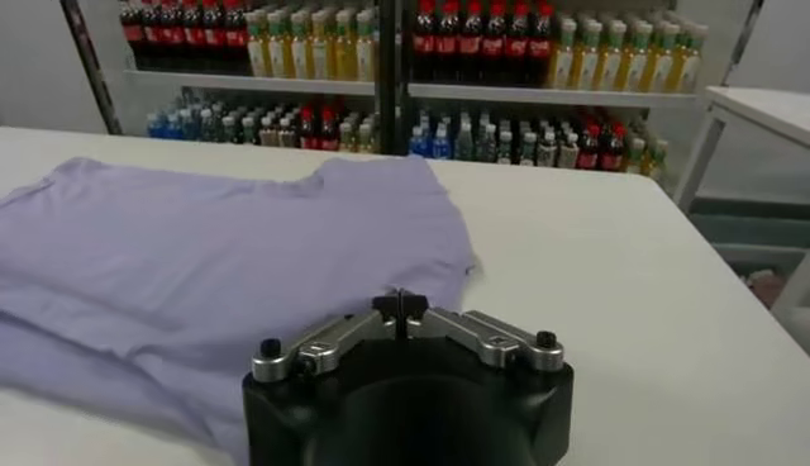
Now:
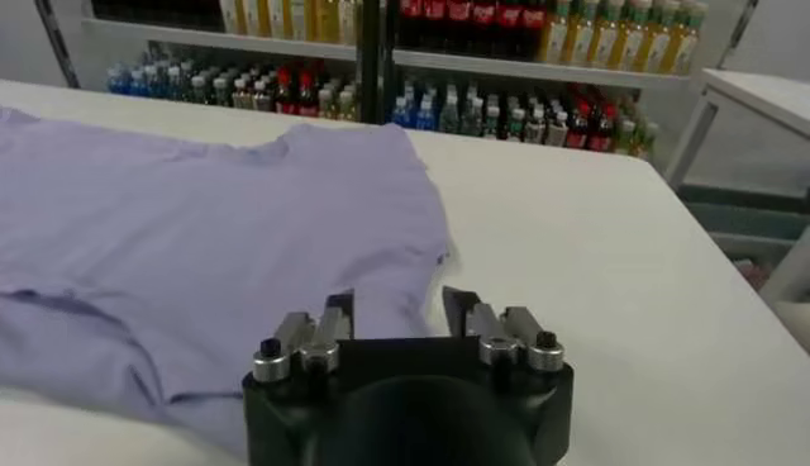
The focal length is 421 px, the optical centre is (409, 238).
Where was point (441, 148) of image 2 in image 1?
[459, 175]
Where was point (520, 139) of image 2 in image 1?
[533, 162]
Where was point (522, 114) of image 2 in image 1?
[533, 137]
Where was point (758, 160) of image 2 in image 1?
[775, 170]
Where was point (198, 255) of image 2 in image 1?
[257, 275]
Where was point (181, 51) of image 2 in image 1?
[211, 94]
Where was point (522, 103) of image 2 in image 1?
[533, 127]
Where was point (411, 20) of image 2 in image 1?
[425, 56]
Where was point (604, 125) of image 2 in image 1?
[614, 144]
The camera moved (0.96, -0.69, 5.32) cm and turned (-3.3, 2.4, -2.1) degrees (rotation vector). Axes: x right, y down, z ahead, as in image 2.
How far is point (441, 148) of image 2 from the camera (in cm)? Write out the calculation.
In image 1: (459, 175)
Lens distortion: small
Without the rotation = (459, 175) rotated by (3.3, -2.4, 2.1) degrees = (444, 152)
Shift in y = 152 - 148 = 4 px, too small to triangulate
Depth by eye ≈ 53.2 cm
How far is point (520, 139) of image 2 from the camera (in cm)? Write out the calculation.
In image 1: (533, 162)
Lens distortion: small
Without the rotation = (533, 162) rotated by (3.3, -2.4, 2.1) degrees = (519, 142)
Shift in y = 142 - 139 = 3 px, too small to triangulate
Depth by eye ≈ 139.8 cm
